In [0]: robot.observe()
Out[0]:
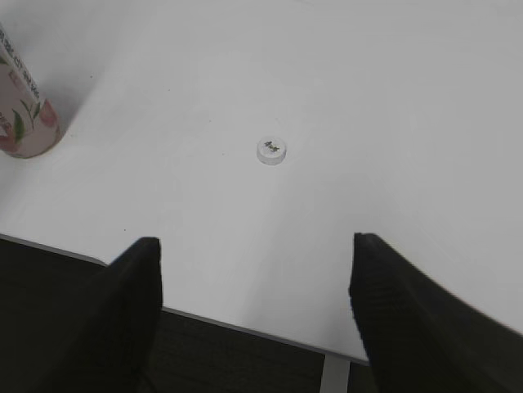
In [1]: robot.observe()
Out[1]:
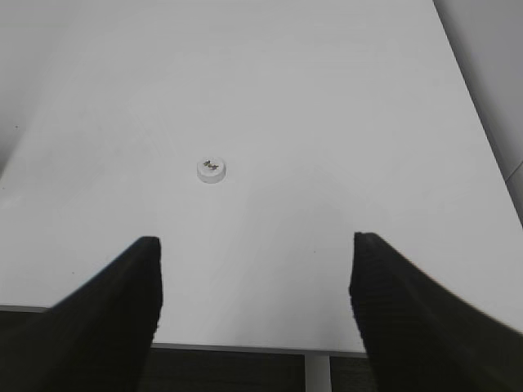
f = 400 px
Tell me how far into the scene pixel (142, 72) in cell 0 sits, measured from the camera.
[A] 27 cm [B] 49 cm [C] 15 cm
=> [B]
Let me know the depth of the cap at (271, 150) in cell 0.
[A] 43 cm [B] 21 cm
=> [A]
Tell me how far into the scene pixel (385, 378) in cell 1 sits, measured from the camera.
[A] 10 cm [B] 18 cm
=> [A]
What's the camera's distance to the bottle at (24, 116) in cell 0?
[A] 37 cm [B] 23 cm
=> [A]
